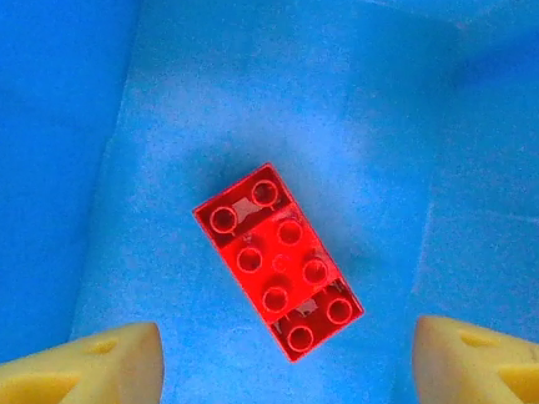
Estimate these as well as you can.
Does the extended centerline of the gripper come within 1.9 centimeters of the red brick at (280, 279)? no
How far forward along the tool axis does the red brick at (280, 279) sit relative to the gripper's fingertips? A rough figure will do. 6 centimeters
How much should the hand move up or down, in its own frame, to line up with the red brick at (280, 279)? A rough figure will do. down: 4 centimeters
